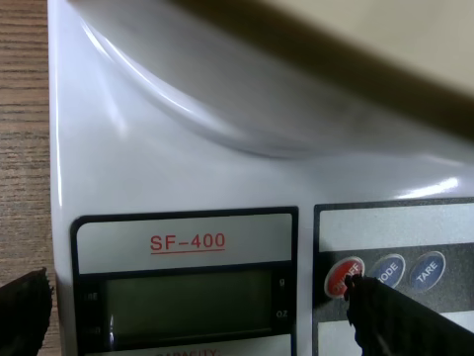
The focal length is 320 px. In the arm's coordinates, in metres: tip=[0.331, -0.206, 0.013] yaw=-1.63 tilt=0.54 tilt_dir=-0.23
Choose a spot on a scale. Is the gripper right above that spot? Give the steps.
Scale: pixel (213, 236)
Spot straight below the gripper: (203, 291)
Error right in the picture ≈ 0.002 m
Error up in the picture ≈ 0.016 m
Picture right, in the arm's axes = (cos(yaw), sin(yaw)) = (cos(-1.63), sin(-1.63)) = (-0.059, -0.998)
Picture up, in the arm's axes = (-sin(yaw), cos(yaw)) = (0.998, -0.059)
Move = error right × picture right + error up × picture up = 0.002 × (-0.059, -0.998) + 0.016 × (0.998, -0.059) = (0.016, -0.003) m
New position = tip + move = (0.331, -0.206) + (0.016, -0.003) = (0.347, -0.209) m
Length of the move = √(0.016² + (-0.003)²) = 0.016 m
Lined up (within 0.02 m)? 0.016 < 0.02, so yes
